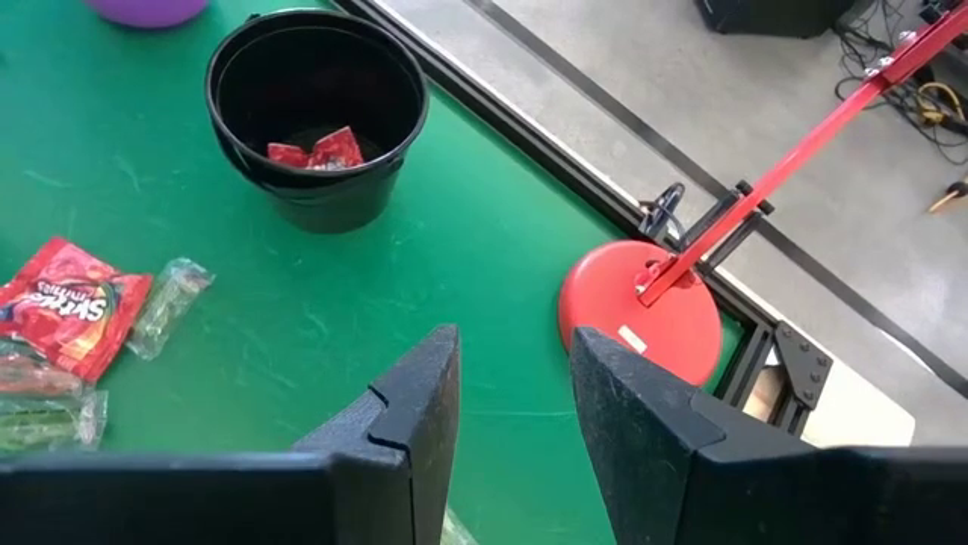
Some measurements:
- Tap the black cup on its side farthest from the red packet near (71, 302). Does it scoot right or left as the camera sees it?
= left
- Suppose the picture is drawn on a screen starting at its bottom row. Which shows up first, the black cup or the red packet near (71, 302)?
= the red packet
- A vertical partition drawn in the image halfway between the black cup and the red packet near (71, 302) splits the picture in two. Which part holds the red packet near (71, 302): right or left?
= left
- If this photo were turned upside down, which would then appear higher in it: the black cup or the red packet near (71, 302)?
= the red packet
